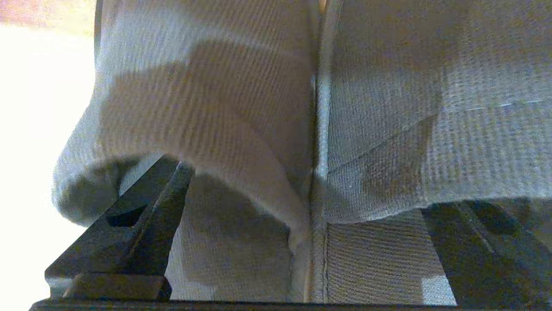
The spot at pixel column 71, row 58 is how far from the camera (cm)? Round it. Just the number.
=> 15
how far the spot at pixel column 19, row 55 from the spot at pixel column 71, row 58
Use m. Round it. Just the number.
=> 0.03
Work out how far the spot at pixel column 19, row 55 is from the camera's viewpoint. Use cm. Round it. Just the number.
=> 15
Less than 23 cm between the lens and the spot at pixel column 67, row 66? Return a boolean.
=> true
